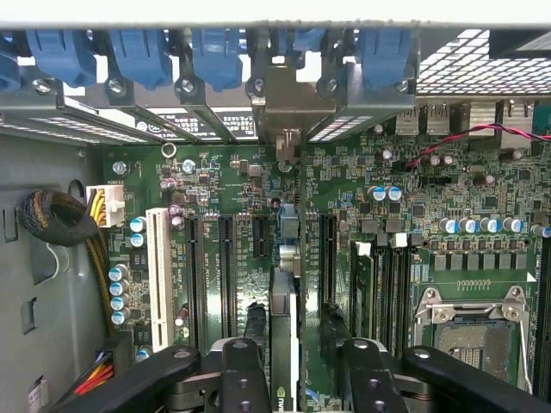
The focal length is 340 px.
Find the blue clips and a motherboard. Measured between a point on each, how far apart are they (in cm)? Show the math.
Blue clips: pixel (139, 56), depth: about 8.1 cm
Motherboard: pixel (216, 172), depth: about 20.6 cm
Difference across the image: about 1.5 cm
Depth difference = 20.6 - 8.1 = 12.5 cm
Distance = sqrt(difference across the image^2 + depth difference^2) = sqrt(1.5^2 + 12.5^2) = 12.6 cm
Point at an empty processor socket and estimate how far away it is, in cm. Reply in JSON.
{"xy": [469, 330], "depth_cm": 21.8}
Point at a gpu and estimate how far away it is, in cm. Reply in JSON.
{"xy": [284, 311], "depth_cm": 13.3}
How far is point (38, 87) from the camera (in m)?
0.09
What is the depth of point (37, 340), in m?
0.16
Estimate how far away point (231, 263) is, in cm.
21.1
